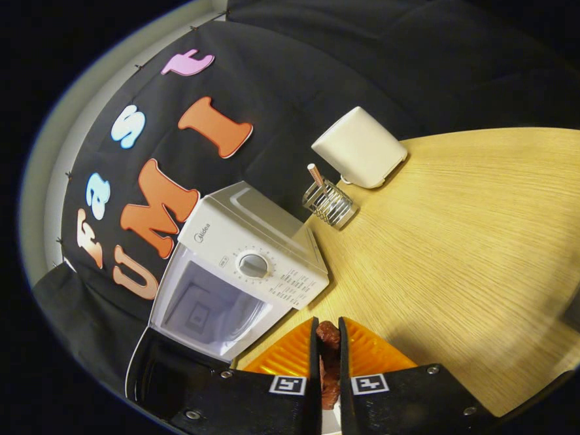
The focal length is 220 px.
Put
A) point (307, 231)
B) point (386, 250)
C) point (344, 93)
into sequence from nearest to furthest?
point (386, 250) < point (307, 231) < point (344, 93)

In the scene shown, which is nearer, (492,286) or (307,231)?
(492,286)

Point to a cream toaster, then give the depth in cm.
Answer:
(359, 147), 35.0 cm

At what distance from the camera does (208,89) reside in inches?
24.70

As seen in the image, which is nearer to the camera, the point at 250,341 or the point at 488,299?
the point at 488,299

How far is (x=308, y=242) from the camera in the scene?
41.9 cm

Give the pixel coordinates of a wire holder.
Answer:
(329, 205)

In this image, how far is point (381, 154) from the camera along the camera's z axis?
35.5 cm

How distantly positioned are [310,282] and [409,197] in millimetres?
218

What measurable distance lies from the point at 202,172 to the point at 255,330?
0.61m

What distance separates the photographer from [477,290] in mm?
110

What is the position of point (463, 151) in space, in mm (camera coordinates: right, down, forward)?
(261, -124, 226)

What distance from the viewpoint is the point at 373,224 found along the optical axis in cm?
33.8

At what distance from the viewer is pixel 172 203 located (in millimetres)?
725

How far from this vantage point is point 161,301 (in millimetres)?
339

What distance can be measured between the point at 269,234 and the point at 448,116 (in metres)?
0.76

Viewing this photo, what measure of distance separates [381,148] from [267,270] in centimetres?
31.8

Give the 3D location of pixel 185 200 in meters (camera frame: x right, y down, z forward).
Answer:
(-0.401, -0.075, 0.725)

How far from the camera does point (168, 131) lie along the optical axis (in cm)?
65.7
